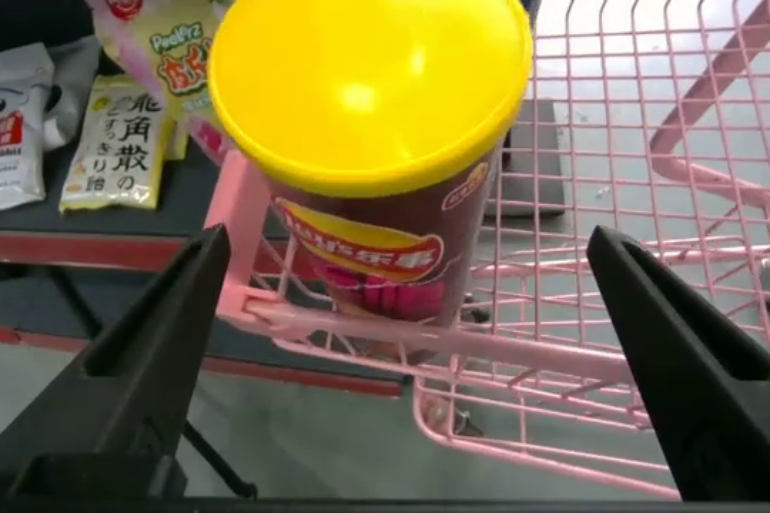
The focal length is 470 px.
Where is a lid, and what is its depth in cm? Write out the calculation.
Location: (367, 90)
Edges: (213, 99), (519, 99)
Size in the image = 519 - 213 = 306 px
True size ≈ 5.9 cm
Distance = focal length * true size / size in the image = 470 * 5.9 / 306 = 9.1 cm
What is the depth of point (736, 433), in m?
0.070
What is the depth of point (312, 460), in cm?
83.4
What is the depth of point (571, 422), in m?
0.760
